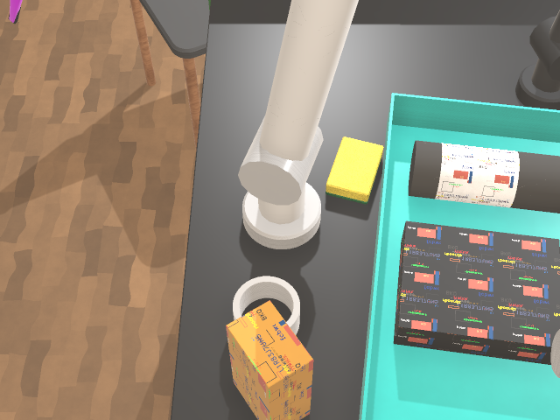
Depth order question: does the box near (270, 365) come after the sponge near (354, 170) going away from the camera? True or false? False.
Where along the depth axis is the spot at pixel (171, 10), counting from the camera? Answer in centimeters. Around 184.8 centimeters.
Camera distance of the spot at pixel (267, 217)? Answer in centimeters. Around 117.8 centimeters.
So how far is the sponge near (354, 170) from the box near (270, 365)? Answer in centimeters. Around 44.5 centimeters.
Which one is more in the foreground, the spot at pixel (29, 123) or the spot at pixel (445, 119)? The spot at pixel (445, 119).
